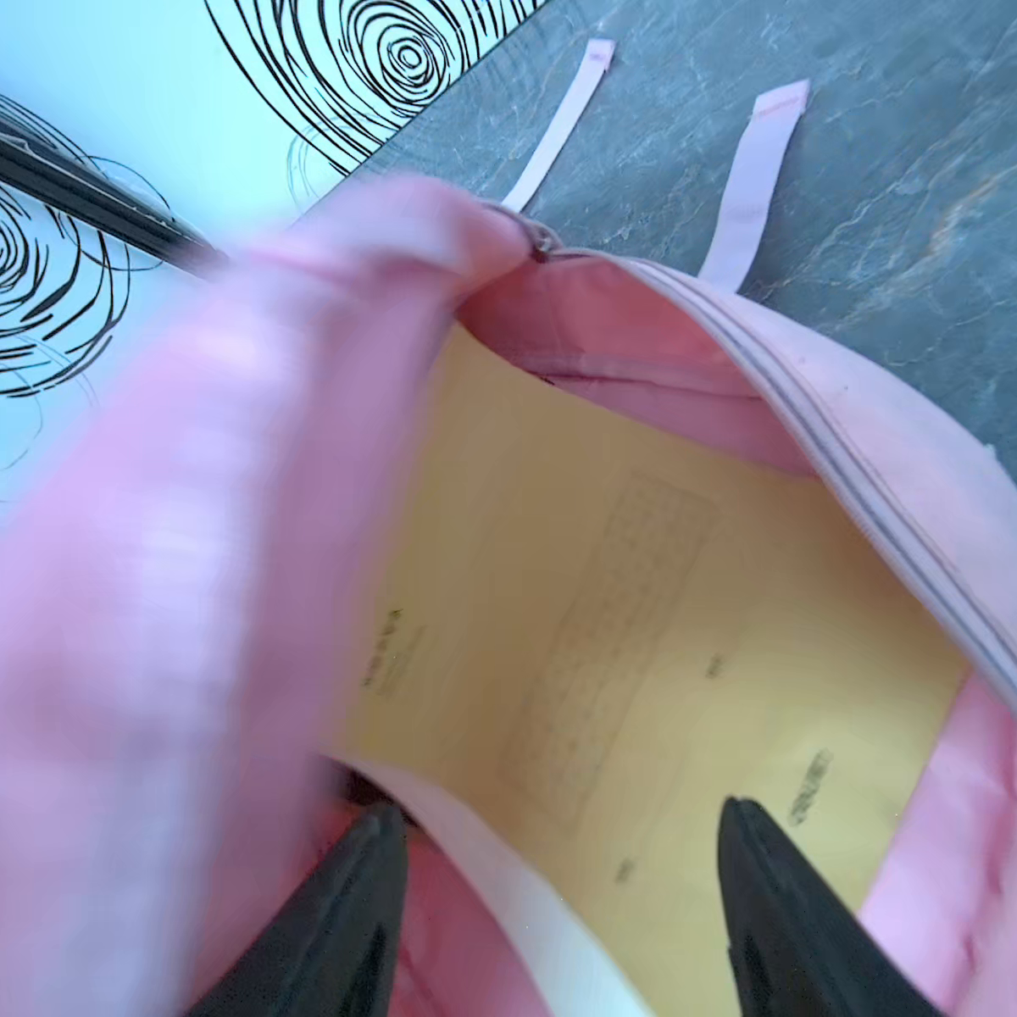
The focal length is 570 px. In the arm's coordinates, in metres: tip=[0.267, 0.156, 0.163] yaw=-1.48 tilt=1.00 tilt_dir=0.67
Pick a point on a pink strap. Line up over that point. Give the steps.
Pink strap: at (748, 192)
Where the gripper would land: (802, 765)
Gap right in the picture: about 0.000 m
Gap up in the picture: about 0.242 m
Picture right, in the arm's axes = (cos(yaw), sin(yaw)) = (cos(-1.48), sin(-1.48)) = (0.091, -0.996)
Picture up, in the arm's axes = (-sin(yaw), cos(yaw)) = (0.996, 0.091)
Move = gap right * picture right + gap up * picture up = 0.000 * (0.091, -0.996) + 0.242 * (0.996, 0.091) = (0.241, 0.022) m
New position = tip + move = (0.267, 0.156) + (0.241, 0.022) = (0.508, 0.178) m
Distance to move = sqrt(0.241^2 + 0.022^2) = 0.242 m
Lined up before moving (within 0.02 m)? 0.242 >= 0.02, so no
